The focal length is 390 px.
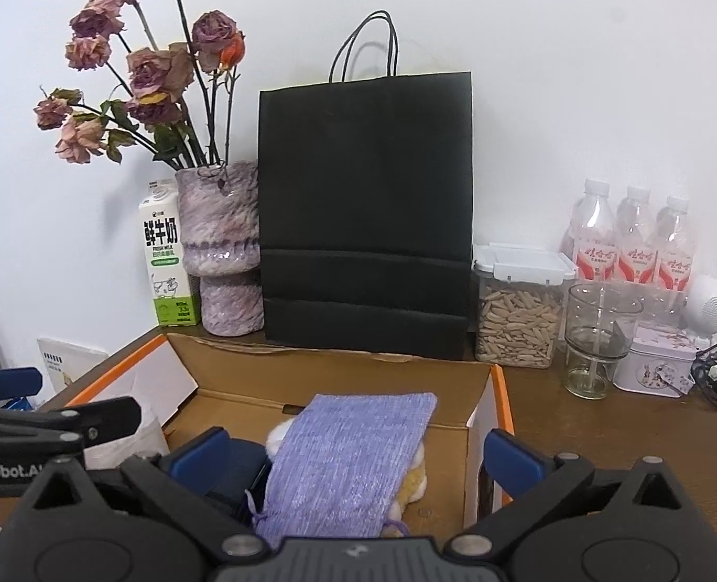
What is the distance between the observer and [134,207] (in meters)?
0.657

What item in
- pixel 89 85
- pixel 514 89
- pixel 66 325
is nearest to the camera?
pixel 514 89

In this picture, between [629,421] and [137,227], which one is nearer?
[629,421]

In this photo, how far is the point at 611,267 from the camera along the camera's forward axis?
404 mm

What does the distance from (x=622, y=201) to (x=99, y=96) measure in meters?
0.932

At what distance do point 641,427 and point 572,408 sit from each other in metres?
0.082

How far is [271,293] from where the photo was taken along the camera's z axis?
1.599ft

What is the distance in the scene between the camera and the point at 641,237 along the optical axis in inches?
15.72

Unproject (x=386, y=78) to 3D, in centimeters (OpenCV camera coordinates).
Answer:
(2.9, -23.1, 37.6)

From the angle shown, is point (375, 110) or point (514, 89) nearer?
point (375, 110)

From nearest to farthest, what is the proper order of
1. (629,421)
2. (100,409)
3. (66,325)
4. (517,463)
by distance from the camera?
(517,463), (100,409), (629,421), (66,325)

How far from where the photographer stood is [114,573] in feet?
0.122

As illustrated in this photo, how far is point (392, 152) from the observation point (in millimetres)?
394

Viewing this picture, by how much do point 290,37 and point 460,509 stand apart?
60.8cm

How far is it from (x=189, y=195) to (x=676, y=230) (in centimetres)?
63.4

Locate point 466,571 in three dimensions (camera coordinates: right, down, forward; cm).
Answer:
(1.6, 4.1, 4.5)

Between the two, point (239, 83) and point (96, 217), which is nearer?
point (239, 83)

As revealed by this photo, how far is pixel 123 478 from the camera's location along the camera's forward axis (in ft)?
0.234

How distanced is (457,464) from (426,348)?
0.572 ft

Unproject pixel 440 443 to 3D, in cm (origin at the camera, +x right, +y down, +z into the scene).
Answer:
(7.0, 12.9, 30.9)

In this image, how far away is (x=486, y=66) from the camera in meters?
0.427

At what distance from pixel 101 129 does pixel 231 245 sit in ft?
0.827

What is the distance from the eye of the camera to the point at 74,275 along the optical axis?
0.782 metres
